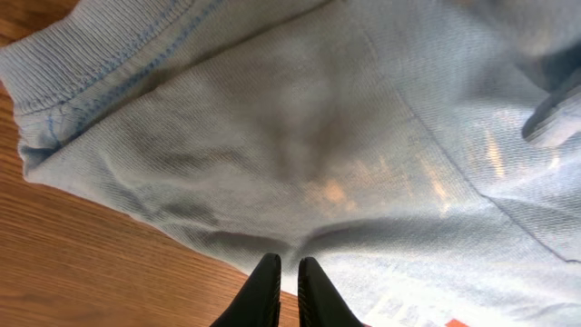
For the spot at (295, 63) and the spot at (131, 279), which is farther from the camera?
spot at (131, 279)
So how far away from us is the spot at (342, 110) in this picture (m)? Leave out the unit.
0.098
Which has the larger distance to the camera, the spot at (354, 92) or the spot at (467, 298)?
spot at (467, 298)
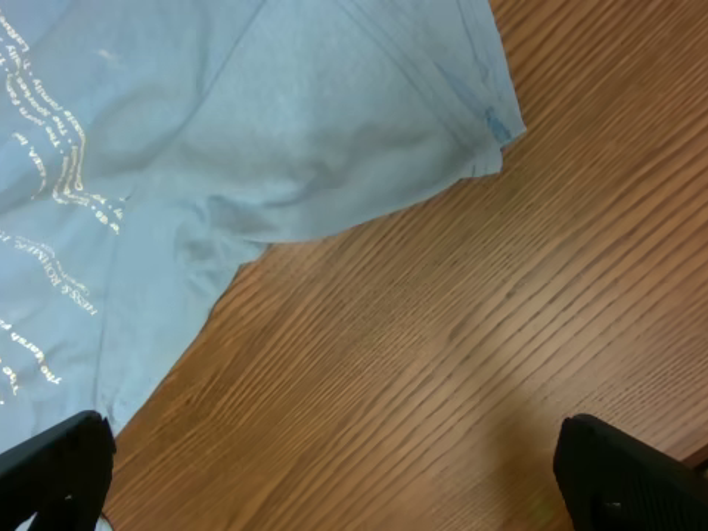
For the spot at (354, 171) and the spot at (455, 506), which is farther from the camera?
spot at (455, 506)
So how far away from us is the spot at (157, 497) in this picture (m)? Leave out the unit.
0.374
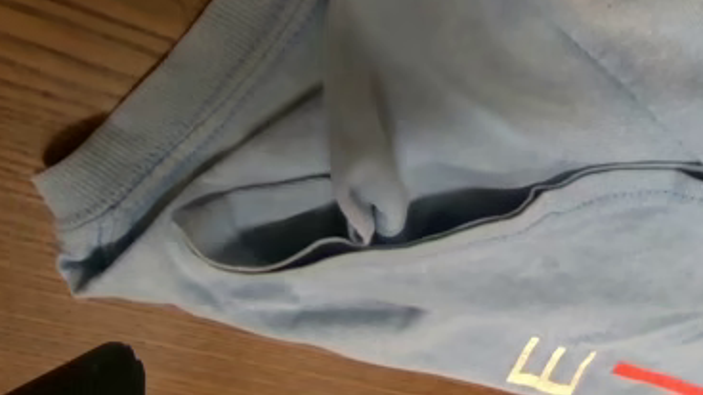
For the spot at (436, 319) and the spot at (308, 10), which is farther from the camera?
spot at (436, 319)
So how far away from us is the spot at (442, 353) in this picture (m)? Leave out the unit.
0.228
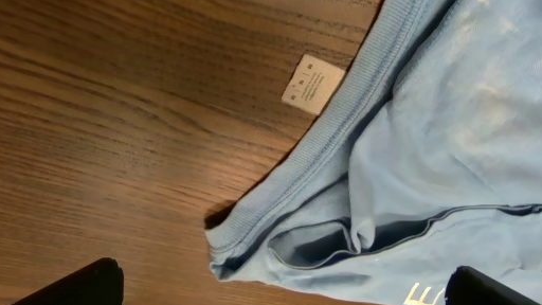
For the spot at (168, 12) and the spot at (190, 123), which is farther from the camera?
spot at (190, 123)
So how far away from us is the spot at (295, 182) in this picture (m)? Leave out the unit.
0.196
